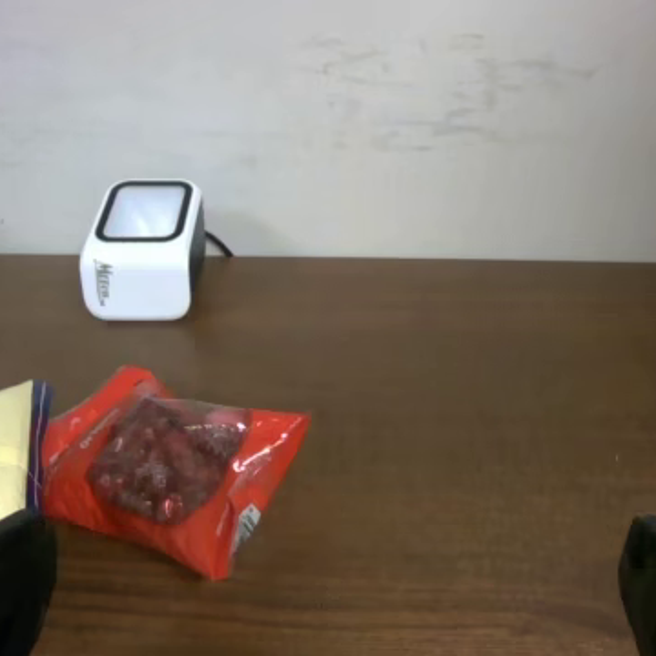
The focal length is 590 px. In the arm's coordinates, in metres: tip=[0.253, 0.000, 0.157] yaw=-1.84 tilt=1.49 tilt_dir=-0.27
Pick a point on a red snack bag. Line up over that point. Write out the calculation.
Red snack bag: pixel (164, 465)
Going straight down, the gripper lands: below the picture
Offset right in the picture ≈ -0.085 m
Offset up in the picture ≈ 0.155 m
Picture right, in the arm's axes = (cos(yaw), sin(yaw)) = (cos(-1.84), sin(-1.84)) = (-0.266, -0.964)
Picture up, in the arm's axes = (-sin(yaw), cos(yaw)) = (0.964, -0.266)
Move = offset right * picture right + offset up * picture up = -0.085 * (-0.266, -0.964) + 0.155 * (0.964, -0.266) = (0.172, 0.041) m
Goal = tip + move = (0.253, 0.000) + (0.172, 0.041) = (0.425, 0.041) m
Distance to move = sqrt(0.172^2 + 0.041^2) = 0.177 m
Already lined up (within 0.02 m)? 0.177 >= 0.02, so no
